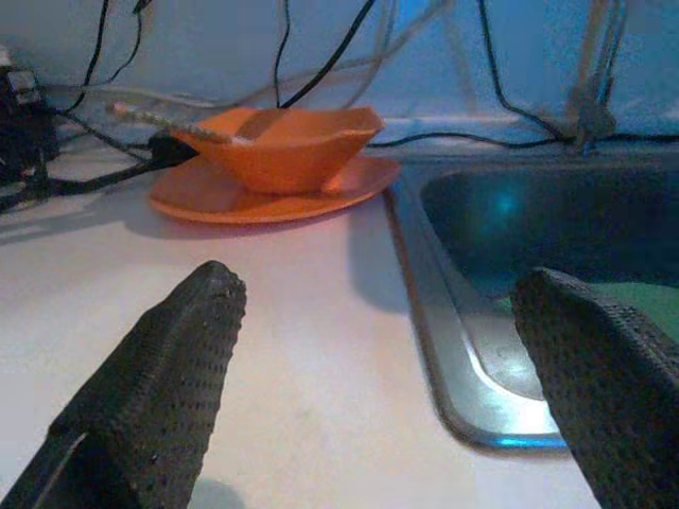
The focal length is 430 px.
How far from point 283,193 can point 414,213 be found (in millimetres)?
119

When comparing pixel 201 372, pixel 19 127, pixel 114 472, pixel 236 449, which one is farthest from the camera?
pixel 19 127

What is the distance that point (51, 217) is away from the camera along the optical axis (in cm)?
36.9

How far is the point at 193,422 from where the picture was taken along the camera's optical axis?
73 millimetres

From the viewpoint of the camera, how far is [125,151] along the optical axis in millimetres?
530

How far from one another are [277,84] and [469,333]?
0.43 m

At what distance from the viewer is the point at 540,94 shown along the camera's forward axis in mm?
540

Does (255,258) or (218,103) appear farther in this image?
(218,103)

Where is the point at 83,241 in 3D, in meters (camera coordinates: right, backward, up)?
(-0.195, -0.325, 0.010)

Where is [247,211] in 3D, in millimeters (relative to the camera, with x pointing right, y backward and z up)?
(-78, -362, 36)

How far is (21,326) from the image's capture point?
228 millimetres

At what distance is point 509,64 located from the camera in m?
0.52

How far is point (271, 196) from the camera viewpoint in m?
0.39

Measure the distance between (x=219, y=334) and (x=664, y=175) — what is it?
56.7 cm

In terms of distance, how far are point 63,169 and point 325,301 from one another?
42.3 centimetres

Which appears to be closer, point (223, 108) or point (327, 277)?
point (327, 277)

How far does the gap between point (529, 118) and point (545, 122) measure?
22 mm

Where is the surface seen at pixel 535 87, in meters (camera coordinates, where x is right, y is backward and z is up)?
(0.243, -0.536, 0.210)

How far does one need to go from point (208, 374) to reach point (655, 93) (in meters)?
0.67

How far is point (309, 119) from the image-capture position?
469 mm

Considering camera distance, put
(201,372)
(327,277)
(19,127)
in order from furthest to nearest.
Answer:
1. (19,127)
2. (327,277)
3. (201,372)

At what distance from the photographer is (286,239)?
321 mm

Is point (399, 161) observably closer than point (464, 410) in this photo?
No
